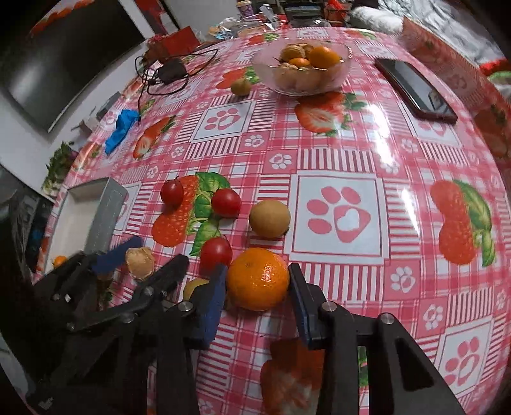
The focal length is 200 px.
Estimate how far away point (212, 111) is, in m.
0.230
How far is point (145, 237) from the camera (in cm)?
17.4
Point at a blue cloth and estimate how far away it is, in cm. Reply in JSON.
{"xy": [126, 117], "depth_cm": 29.4}
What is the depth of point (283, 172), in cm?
15.8
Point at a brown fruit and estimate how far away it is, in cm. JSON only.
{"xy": [270, 216], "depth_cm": 12.1}
